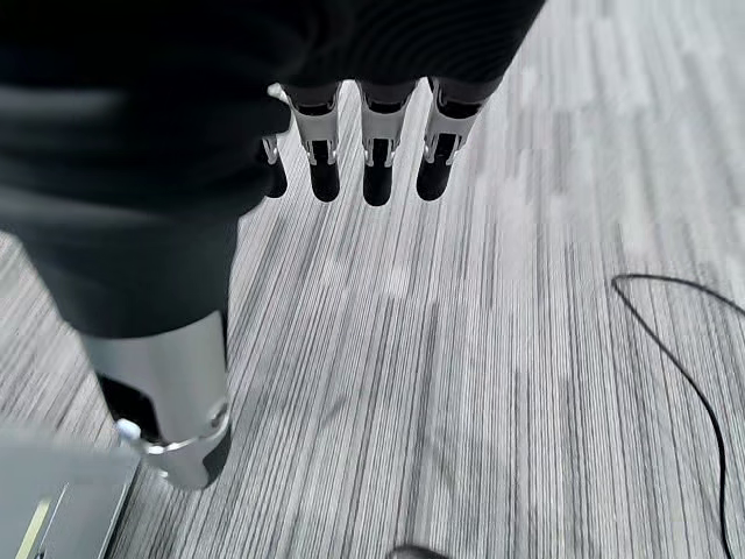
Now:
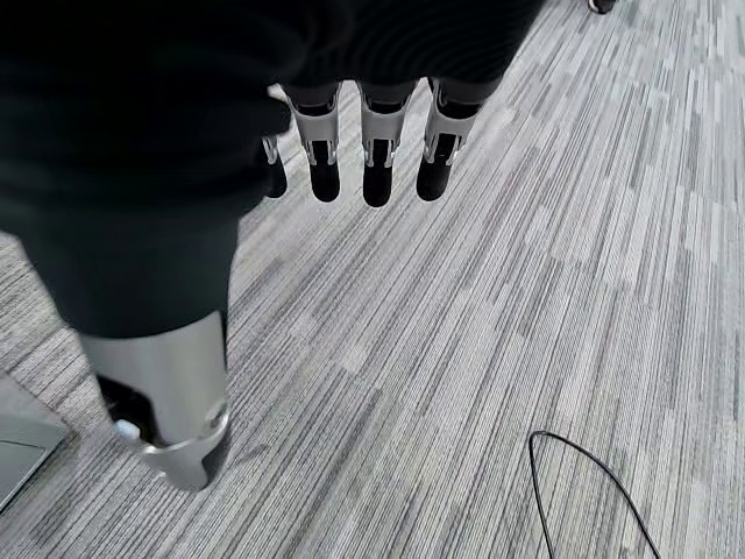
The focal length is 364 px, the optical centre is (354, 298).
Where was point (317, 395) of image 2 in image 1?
[375, 330]
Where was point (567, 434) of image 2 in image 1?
[645, 269]
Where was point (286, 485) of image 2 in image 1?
[382, 425]
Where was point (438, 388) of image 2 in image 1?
[494, 277]
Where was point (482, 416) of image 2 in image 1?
[552, 286]
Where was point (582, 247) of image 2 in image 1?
[580, 90]
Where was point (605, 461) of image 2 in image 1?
[696, 279]
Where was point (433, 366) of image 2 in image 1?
[480, 258]
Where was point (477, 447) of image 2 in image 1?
[560, 316]
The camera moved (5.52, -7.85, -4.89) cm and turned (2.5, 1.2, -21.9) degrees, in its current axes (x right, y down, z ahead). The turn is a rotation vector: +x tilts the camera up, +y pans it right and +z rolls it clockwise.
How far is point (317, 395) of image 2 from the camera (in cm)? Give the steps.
In image 1: (375, 330)
Lens distortion: small
With the camera's turn undone = (375, 330) rotated by (-2.5, -1.2, 21.9) degrees = (351, 350)
Shift in y = 350 - 395 = -45 px
Pixels from centre = 350 - 298 = 52 px
Depth = (focal length * move down - pixels from centre * move ahead) / shift = (364 * (-7.85) - 52 * (-4.89)) / (-45) = (-2857.4 - (-254.28)) / (-45) = -2603.12 / (-45) = 57.8 cm
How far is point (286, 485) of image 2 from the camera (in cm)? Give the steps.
In image 1: (382, 425)
Lens distortion: small
With the camera's turn undone = (382, 425) rotated by (-2.5, -1.2, 21.9) degrees = (322, 443)
Shift in y = 443 - 485 = -42 px
Pixels from centre = 443 - 298 = 145 px
Depth = (focal length * move down - pixels from centre * move ahead) / shift = (364 * (-7.85) - 145 * (-4.89)) / (-42) = (-2857.4 - (-709.05)) / (-42) = -2148.35 / (-42) = 51.2 cm
